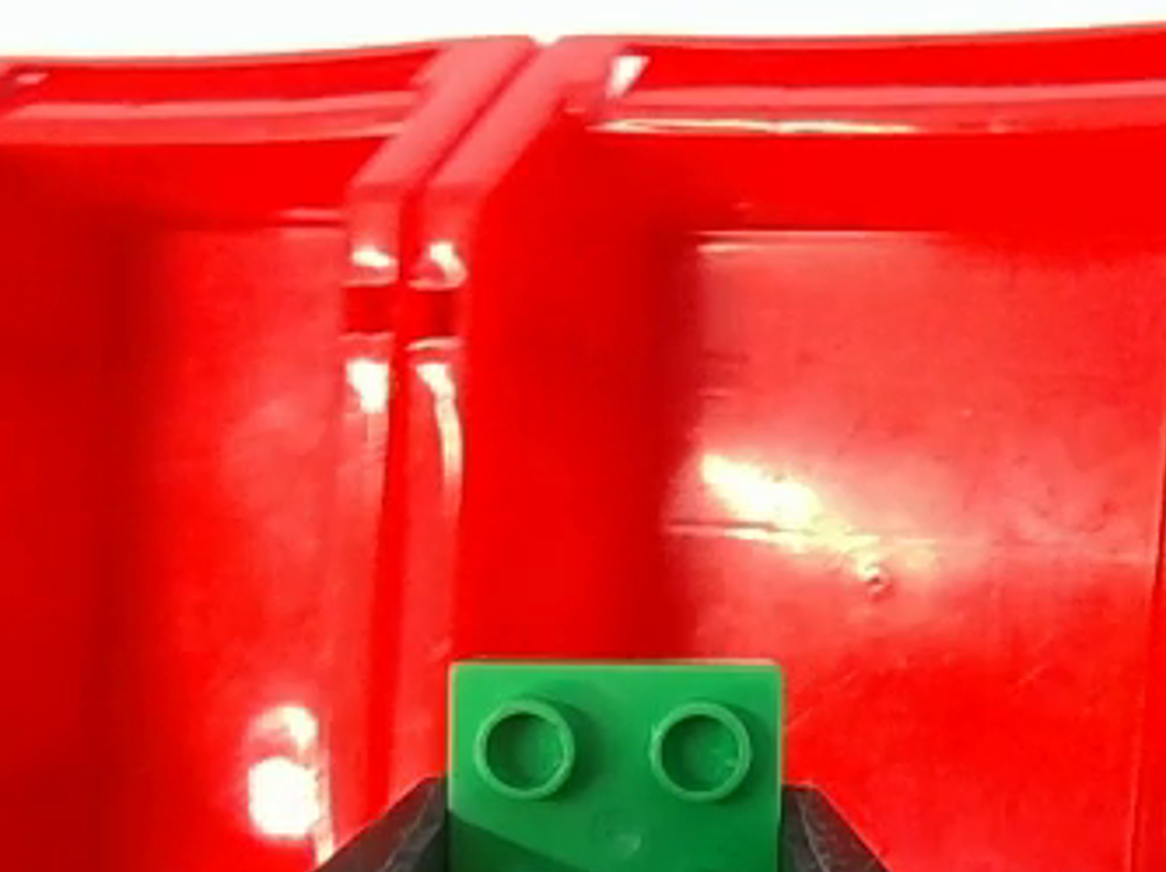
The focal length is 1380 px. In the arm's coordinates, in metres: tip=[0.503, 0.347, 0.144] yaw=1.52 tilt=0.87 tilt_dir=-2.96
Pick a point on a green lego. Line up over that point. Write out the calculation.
Green lego: at (614, 789)
Where the gripper would land: (619, 815)
Gap right in the image ≈ 0.004 m
Gap up in the image ≈ 0.004 m
Image right, in the arm's axes = (cos(yaw), sin(yaw)) = (cos(1.52), sin(1.52)) = (0.051, 0.999)
Image up, in the arm's axes = (-sin(yaw), cos(yaw)) = (-0.999, 0.051)
Move = gap right * image right + gap up * image up = 0.004 * (0.051, 0.999) + 0.004 * (-0.999, 0.051) = (-0.004, 0.004) m
Target = tip + move = (0.503, 0.347) + (-0.004, 0.004) = (0.499, 0.351) m
Distance to move = sqrt((-0.004)^2 + 0.004^2) = 0.006 m
Already lined up (within 0.02 m)? 0.006 < 0.02, so yes
